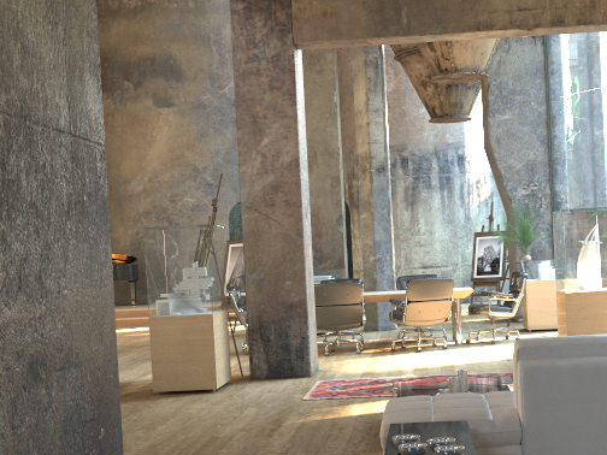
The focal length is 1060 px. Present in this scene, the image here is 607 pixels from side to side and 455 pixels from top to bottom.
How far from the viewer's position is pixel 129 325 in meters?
21.9

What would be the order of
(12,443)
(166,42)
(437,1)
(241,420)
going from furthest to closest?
(166,42)
(437,1)
(241,420)
(12,443)

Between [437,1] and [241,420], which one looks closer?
[241,420]

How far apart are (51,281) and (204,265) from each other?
51.7 meters

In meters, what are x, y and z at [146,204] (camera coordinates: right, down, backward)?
(-3.57, -0.51, -24.53)

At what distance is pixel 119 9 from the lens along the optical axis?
81.4 ft

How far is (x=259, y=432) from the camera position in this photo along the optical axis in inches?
286

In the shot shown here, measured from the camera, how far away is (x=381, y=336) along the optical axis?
15.4m

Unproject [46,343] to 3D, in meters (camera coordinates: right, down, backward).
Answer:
(-0.79, 0.36, -3.30)

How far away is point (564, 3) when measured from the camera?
10343 mm

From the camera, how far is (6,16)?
317cm

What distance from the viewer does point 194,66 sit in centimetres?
2461

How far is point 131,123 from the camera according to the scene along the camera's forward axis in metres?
24.7

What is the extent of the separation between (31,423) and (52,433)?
17cm

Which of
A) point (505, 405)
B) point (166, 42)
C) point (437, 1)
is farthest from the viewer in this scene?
point (166, 42)

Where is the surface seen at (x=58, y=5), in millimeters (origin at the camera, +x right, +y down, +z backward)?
(-808, -732, -3633)

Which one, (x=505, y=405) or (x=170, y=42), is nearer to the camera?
(x=505, y=405)

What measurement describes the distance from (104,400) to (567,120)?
5323 cm

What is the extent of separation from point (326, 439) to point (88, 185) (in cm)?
347

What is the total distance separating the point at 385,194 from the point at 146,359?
5002 mm

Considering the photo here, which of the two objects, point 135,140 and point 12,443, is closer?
point 12,443

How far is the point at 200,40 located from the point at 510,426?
67.5 ft

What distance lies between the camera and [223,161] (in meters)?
24.7
